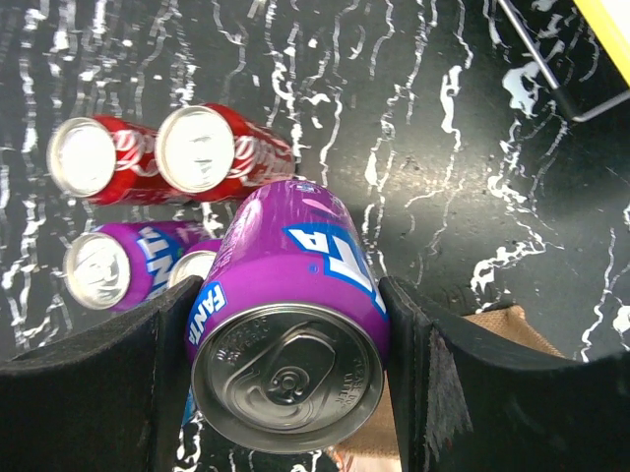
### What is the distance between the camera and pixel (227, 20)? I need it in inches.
13.7in

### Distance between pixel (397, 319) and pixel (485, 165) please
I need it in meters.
0.235m

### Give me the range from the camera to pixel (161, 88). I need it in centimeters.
37.0cm

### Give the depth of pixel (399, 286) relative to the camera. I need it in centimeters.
12.8cm

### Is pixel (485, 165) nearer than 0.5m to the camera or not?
yep

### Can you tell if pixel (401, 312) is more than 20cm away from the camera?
nope

